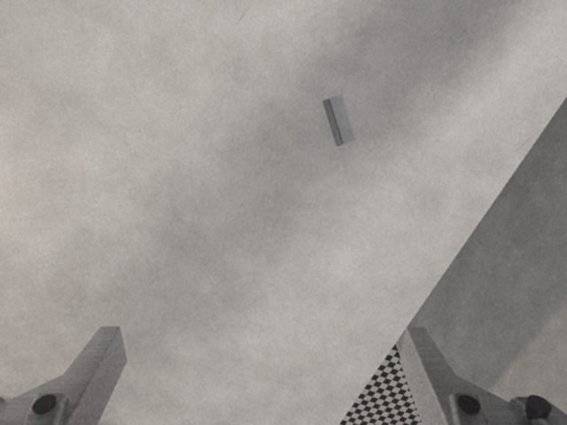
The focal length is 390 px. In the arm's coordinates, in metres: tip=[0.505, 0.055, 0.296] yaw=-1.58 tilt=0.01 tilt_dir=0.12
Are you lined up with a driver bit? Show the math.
Driver bit: at (332, 122)
Where the gripper would land: (276, 127)
Offset right in the image ≈ 0.053 m
Offset up in the image ≈ 0.006 m
Image right, in the arm's axes = (cos(yaw), sin(yaw)) = (cos(-1.58), sin(-1.58)) = (-0.009, -1.000)
Image up, in the arm's axes = (-sin(yaw), cos(yaw)) = (1.000, -0.009)
Move = offset right * image right + offset up * image up = 0.053 * (-0.009, -1.000) + 0.006 * (1.000, -0.009) = (0.006, -0.053) m
Target = tip + move = (0.505, 0.055) + (0.006, -0.053) = (0.511, 0.002) m
Distance to move = sqrt(0.006^2 + (-0.053)^2) = 0.053 m
Lined up (within 0.02 m)? 0.053 >= 0.02, so no
